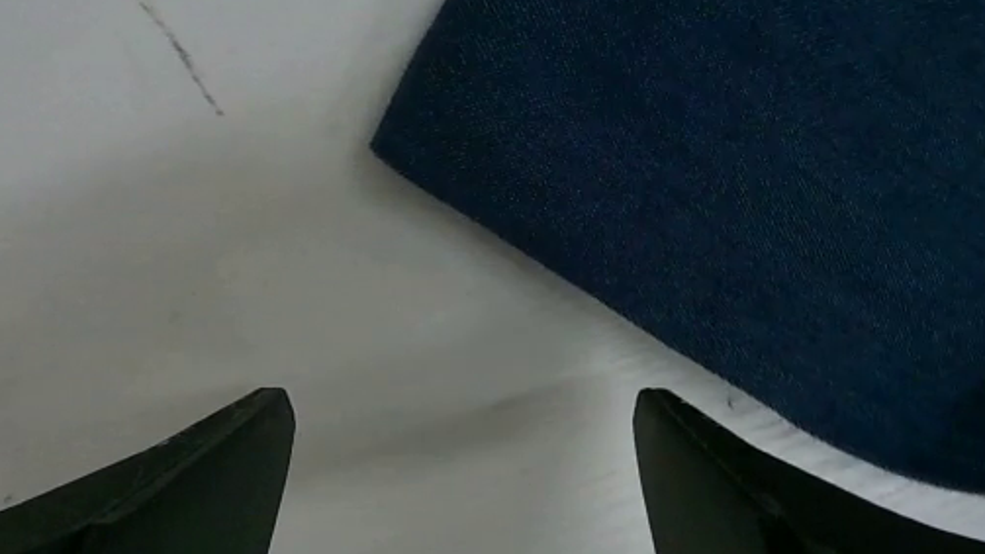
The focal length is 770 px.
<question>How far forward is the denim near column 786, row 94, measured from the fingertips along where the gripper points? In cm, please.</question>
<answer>5.7 centimeters.</answer>
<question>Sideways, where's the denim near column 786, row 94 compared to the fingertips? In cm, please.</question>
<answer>Right: 6.9 centimeters.</answer>
